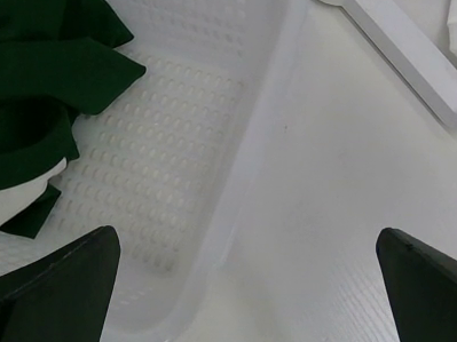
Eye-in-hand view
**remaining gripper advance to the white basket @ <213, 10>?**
24.0 cm

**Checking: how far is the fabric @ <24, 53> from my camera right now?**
31.2 cm

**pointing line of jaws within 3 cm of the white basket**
no

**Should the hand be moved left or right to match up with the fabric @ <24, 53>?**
left

